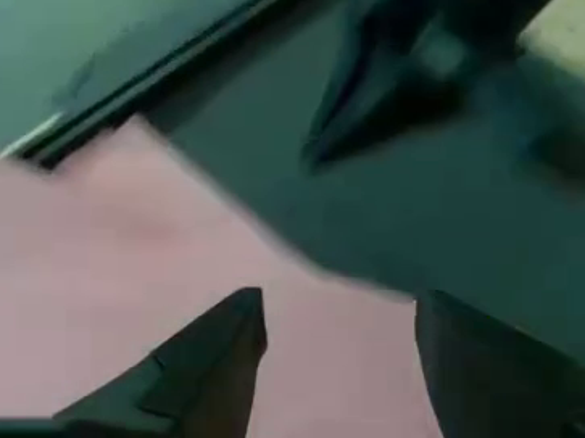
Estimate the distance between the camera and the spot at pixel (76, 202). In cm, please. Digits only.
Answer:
32.6
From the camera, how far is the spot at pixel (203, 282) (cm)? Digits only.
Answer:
30.5
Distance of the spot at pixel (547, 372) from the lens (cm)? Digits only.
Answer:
6.8
